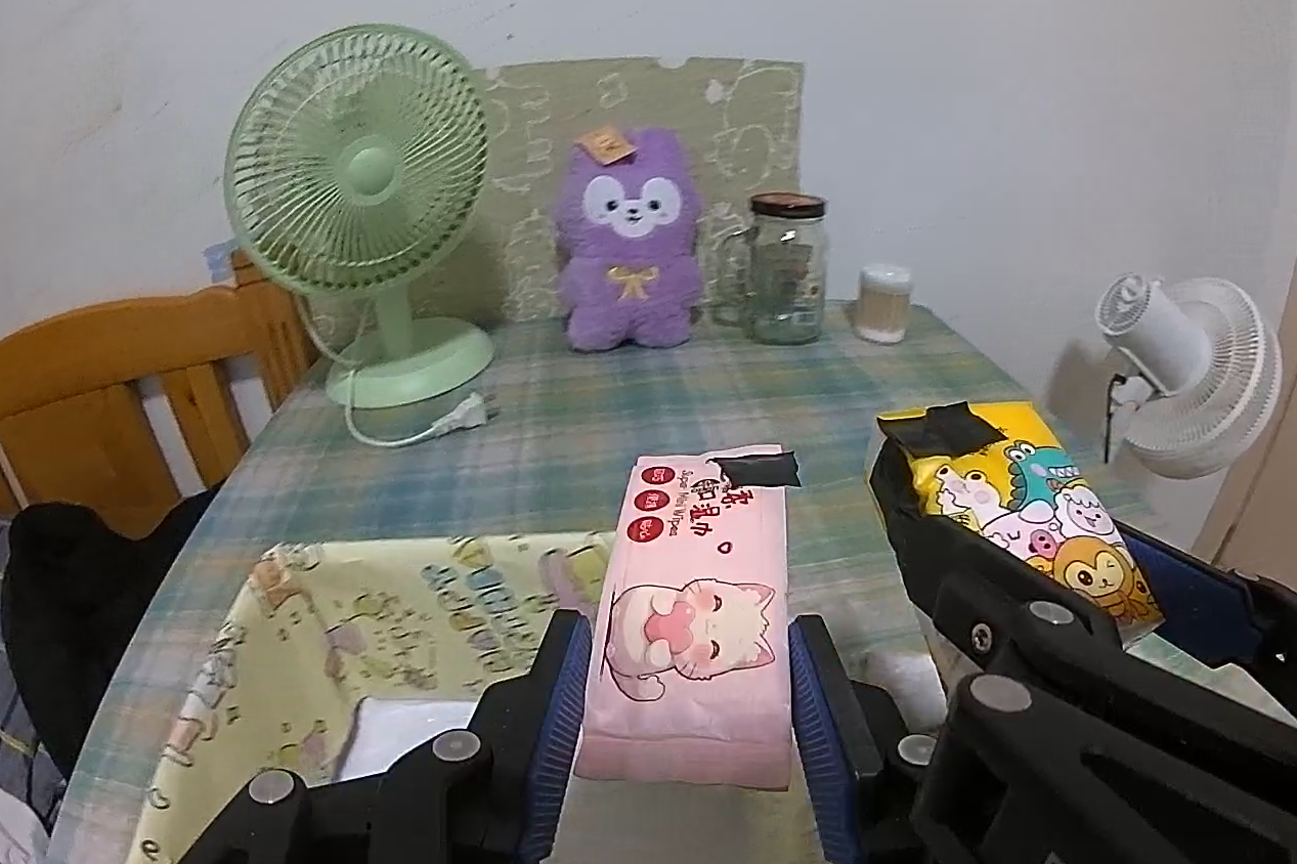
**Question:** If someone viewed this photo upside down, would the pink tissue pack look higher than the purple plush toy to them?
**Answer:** yes

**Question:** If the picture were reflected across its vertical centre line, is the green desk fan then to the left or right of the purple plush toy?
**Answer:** right

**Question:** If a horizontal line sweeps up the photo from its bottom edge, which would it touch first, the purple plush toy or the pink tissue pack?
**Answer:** the pink tissue pack

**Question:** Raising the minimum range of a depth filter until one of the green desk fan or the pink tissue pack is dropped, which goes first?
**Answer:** the pink tissue pack

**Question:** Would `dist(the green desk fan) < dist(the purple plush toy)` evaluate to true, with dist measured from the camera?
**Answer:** yes

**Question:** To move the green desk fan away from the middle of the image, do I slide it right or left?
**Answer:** left

